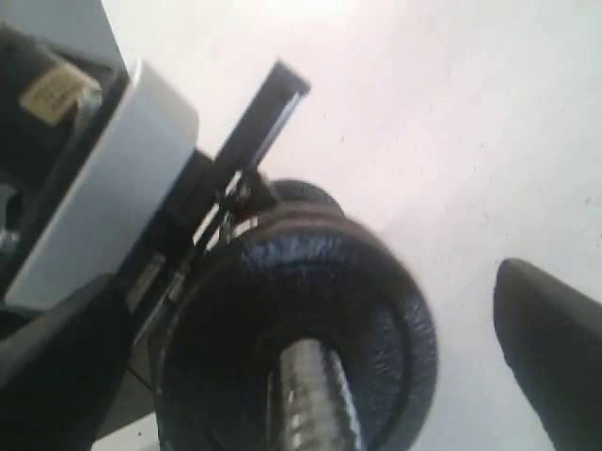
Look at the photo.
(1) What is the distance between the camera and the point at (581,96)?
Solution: 29.9 cm or so.
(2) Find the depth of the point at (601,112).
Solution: It's roughly 29.0 cm from the lens.
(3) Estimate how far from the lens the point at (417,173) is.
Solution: It's about 36.2 cm away.
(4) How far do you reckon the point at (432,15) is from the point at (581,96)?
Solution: roughly 14.0 cm
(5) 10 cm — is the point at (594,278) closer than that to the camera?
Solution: No
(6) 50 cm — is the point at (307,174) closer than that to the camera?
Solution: Yes
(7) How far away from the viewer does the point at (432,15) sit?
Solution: Depth: 38.3 cm.
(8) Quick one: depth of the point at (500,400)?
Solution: 29.1 cm from the camera.
